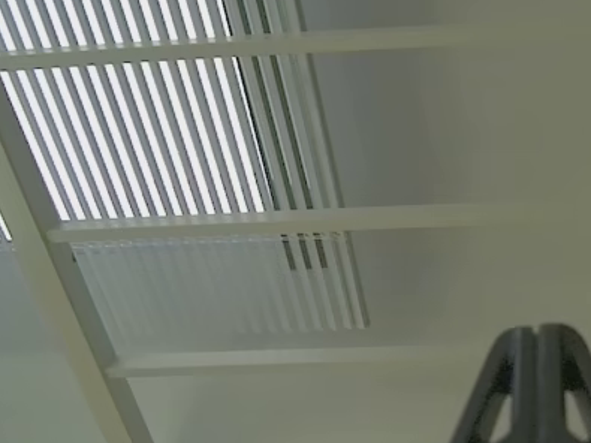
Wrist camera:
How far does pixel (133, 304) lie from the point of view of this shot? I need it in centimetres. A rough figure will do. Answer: 111
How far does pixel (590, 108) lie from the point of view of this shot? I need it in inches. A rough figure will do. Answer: 35
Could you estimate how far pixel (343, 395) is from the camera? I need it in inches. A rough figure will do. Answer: 42
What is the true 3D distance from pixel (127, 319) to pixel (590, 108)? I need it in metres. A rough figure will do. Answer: 0.70
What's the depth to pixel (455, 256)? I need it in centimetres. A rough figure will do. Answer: 103
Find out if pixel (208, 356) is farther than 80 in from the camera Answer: no
